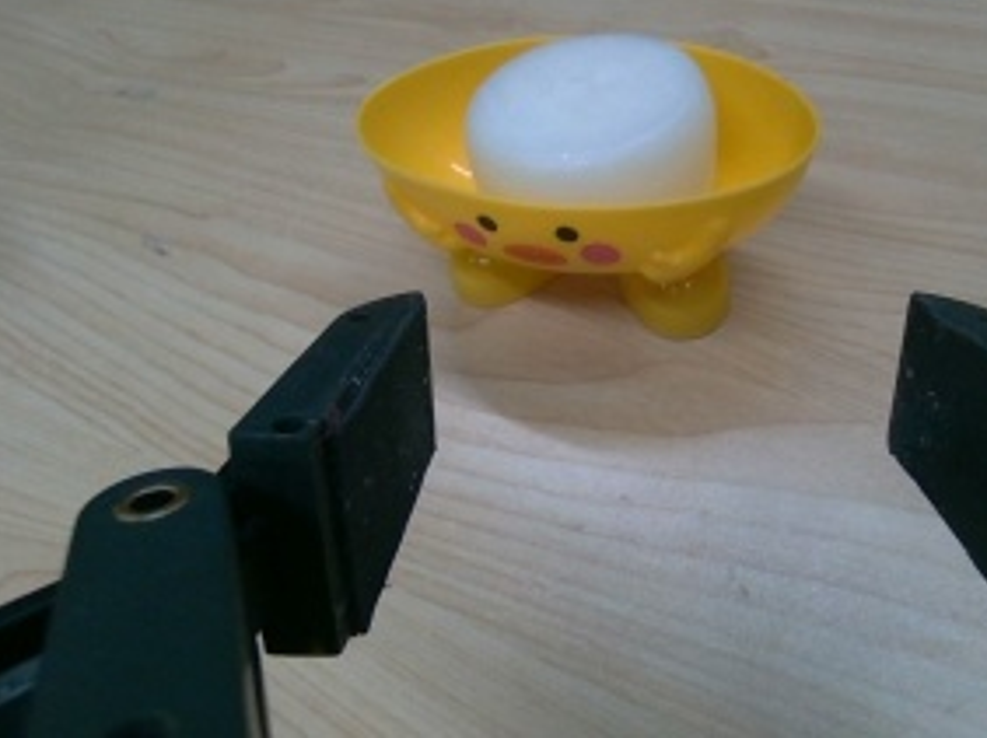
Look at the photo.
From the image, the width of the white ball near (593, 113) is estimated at 6 centimetres.
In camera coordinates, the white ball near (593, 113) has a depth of 18 centimetres.
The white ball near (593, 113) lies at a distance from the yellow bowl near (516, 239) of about 4 centimetres.
